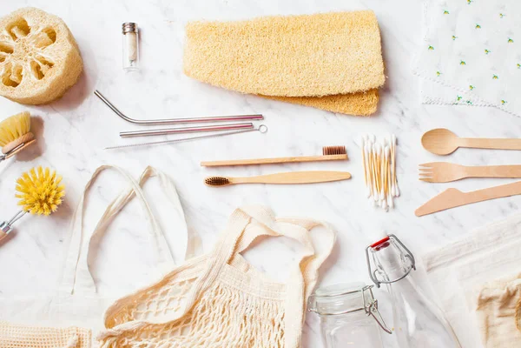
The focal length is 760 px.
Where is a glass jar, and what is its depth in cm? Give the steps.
Pixel: (130, 46)
Edge pixels: (129, 22), (131, 70)
Size in the image = √((131 - 129)² + (70 - 22)²) = 48 px
Real size ≈ 6.2 cm
Depth = focal length × real size / size in the image = 760 × 6.2 / 48 = 98.2 cm
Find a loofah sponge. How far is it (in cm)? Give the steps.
Pixel: (293, 59)
Edge pixels: (186, 50), (382, 66)
Size in the image = √((382 - 186)² + (66 - 50)²) = 197 px
Real size ≈ 24.9 cm
Depth = focal length × real size / size in the image = 760 × 24.9 / 197 = 96.1 cm
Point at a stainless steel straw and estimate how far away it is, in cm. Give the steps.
Pixel: (179, 119)
Edge pixels: (94, 93), (260, 119)
Size in the image = √((260 - 94)² + (119 - 93)²) = 168 px
Real size ≈ 21.5 cm
Depth = focal length × real size / size in the image = 760 × 21.5 / 168 = 97.3 cm
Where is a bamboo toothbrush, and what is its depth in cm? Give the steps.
Pixel: (280, 179)
Edge pixels: (204, 181), (350, 176)
Size in the image = √((350 - 204)² + (181 - 176)²) = 146 px
Real size ≈ 18.4 cm
Depth = focal length × real size / size in the image = 760 × 18.4 / 146 = 95.8 cm
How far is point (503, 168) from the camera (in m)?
0.96
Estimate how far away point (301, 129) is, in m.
0.97
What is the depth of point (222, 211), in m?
0.97
